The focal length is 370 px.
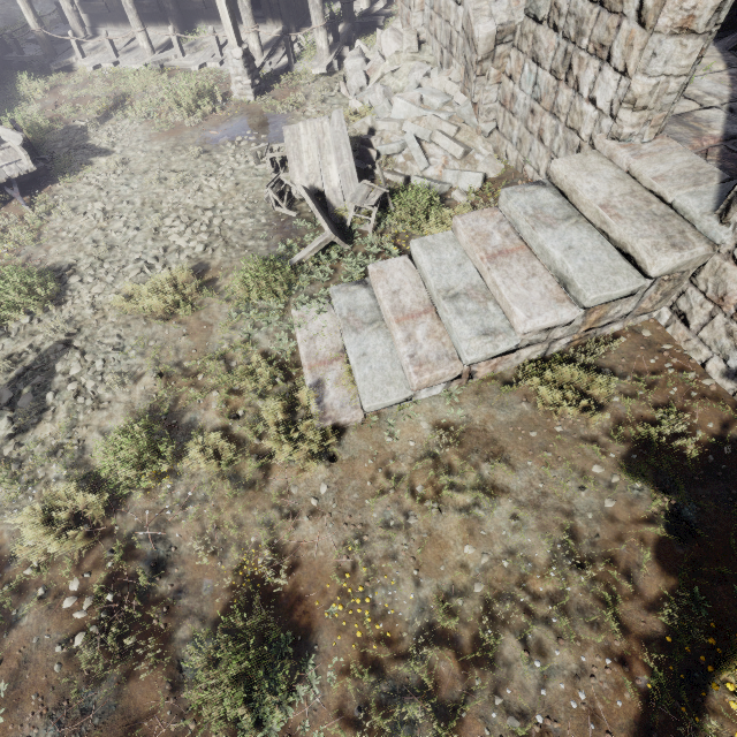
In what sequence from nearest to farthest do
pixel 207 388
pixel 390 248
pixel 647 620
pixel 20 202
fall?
pixel 647 620 → pixel 207 388 → pixel 390 248 → pixel 20 202

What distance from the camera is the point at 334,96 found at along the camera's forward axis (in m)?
11.1

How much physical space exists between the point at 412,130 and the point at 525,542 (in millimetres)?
8580

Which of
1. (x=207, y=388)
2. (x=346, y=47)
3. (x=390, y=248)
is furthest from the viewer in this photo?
(x=346, y=47)

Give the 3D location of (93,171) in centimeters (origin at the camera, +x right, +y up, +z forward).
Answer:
(-733, 527, 983)

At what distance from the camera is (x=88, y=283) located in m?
7.36

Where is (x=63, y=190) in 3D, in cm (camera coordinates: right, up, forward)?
(-777, 454, 940)

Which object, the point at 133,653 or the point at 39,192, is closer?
the point at 133,653

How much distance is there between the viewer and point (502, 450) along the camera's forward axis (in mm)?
4820

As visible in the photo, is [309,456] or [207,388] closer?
[309,456]

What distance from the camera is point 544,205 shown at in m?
5.36

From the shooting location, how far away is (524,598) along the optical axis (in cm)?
408

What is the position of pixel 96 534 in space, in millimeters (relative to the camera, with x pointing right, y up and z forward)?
(-3502, -2140, 4738)

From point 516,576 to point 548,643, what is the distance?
25.4 inches

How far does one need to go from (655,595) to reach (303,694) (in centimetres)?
389

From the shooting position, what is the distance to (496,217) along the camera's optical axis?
5.75 metres

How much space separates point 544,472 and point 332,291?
4189 millimetres

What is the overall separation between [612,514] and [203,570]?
16.6ft

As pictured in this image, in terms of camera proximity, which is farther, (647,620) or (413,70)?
(413,70)

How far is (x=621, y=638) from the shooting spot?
3723 millimetres

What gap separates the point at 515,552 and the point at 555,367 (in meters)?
2.53

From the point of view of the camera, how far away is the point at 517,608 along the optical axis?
4.05m

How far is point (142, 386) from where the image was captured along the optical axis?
5898 millimetres
